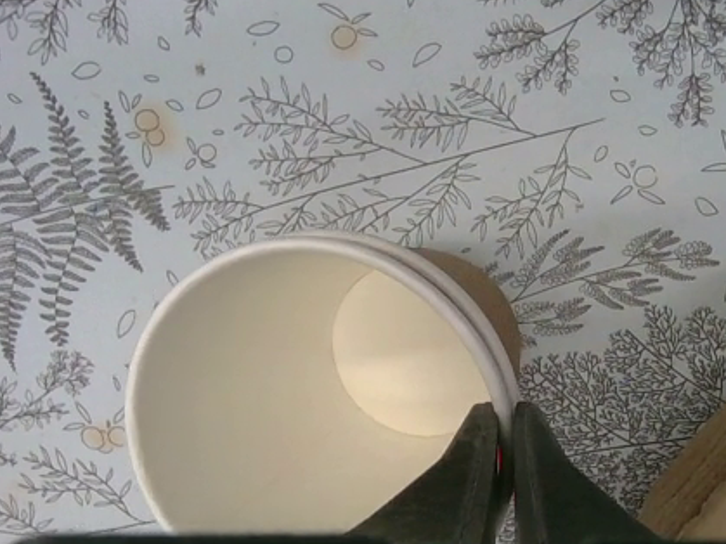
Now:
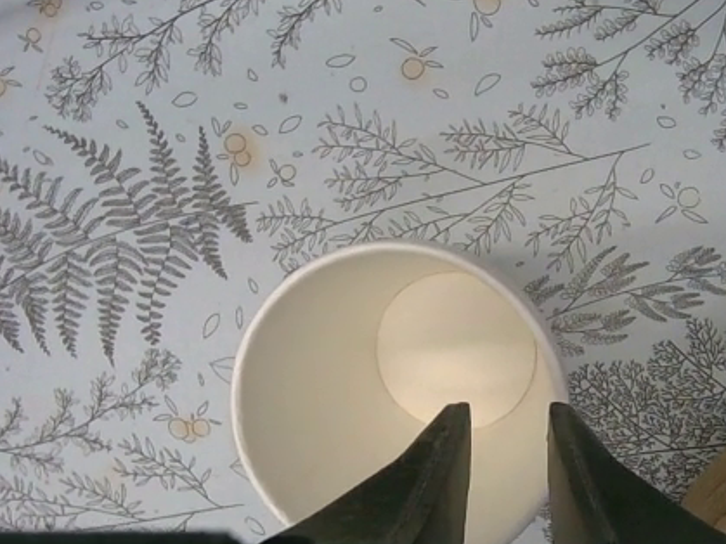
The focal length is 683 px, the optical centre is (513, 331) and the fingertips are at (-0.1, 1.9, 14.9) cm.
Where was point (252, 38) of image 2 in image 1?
[162, 2]
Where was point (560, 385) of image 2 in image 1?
[512, 381]
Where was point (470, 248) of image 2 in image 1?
[411, 234]
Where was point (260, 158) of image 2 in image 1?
[176, 137]
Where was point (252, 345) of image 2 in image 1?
[151, 347]
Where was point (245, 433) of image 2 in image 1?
[148, 446]
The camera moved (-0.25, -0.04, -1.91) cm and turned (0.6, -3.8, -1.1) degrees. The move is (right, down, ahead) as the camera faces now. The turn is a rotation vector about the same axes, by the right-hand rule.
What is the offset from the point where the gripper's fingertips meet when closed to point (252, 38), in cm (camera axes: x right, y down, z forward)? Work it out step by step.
In image 1: (162, 2)
Lens distortion: small
Corrected for the turn = (162, 2) rotated by (-0.6, 3.8, 1.1) degrees = (225, 15)
Shift in x = 225 - 252 = -27 px
Pixels from centre = 225 - 513 = -288 px
Depth = (focal length × move right - pixels from centre × move ahead) / shift = (683 × (-0.25) - (-288) × (-1.91)) / (-27) = (-170.75 - 550.08) / (-27) = -720.83 / (-27) = 26.7 cm
Right of the camera ≈ -10.3 cm
Down from the camera ≈ -11.6 cm
From the fingertips = (right, down, depth) - fingertips = (-10.3, -11.6, 26.7) - (-0.1, 1.9, 14.9) = (-10.2, -13.5, 11.8) cm
Would closing now pinch that exact spot? no
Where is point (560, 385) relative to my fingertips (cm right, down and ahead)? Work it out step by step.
In image 1: (512, 381)
Lens distortion: small
Corrected for the turn = (512, 381) rotated by (-0.6, 3.8, 1.1) degrees = (556, 389)
Shift in x = 556 - 560 = -4 px, too small to triangulate
Estimated depth ≈ 16.1 cm
Right of the camera = (x - centre x) × depth / focal length = (560 - 513) × 16.1 / 683 = 1.1 cm
Down from the camera = (y - centre y) × depth / focal length = (385 - 331) × 16.1 / 683 = 1.3 cm
From the fingertips = (right, down, depth) - fingertips = (1.1, 1.3, 16.1) - (-0.1, 1.9, 14.9) = (1.2, -0.6, 1.2) cm
Would closing now pinch that exact spot? maybe
